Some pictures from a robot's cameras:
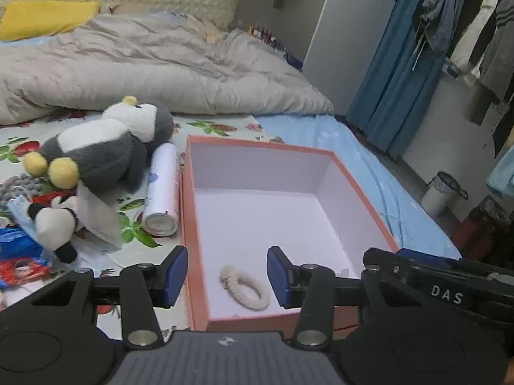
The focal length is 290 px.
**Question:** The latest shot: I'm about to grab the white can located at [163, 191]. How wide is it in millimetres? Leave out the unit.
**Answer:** 55

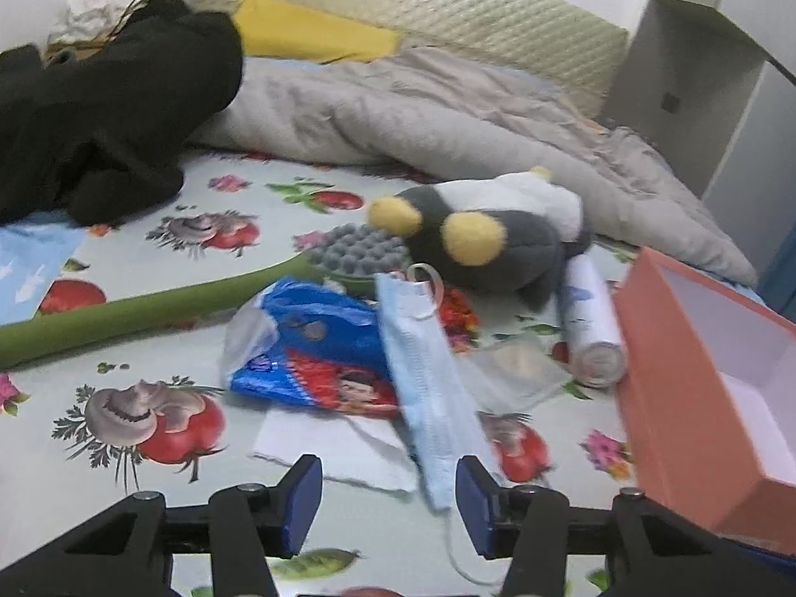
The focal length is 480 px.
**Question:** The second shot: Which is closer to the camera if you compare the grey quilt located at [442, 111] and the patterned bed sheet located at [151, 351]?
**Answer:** patterned bed sheet

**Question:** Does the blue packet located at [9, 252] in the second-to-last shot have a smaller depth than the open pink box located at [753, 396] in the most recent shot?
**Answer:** yep

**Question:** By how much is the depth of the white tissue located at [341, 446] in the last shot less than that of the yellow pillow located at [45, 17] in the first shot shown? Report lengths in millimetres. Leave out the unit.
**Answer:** 872

